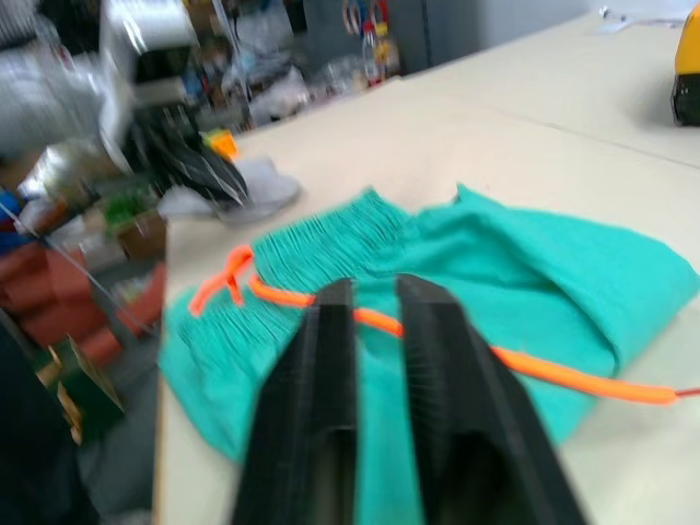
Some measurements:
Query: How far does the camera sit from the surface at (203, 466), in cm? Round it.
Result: I'd say 21 cm.
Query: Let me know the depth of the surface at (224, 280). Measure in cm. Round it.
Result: Roughly 25 cm.
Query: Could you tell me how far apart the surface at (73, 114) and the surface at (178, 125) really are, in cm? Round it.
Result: Roughly 10 cm in a straight line.
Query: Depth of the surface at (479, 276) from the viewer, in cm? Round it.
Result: The camera is 20 cm from the surface at (479, 276).
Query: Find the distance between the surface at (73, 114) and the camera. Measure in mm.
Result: 319 mm, roughly.
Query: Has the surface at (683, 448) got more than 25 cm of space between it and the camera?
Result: Nope.
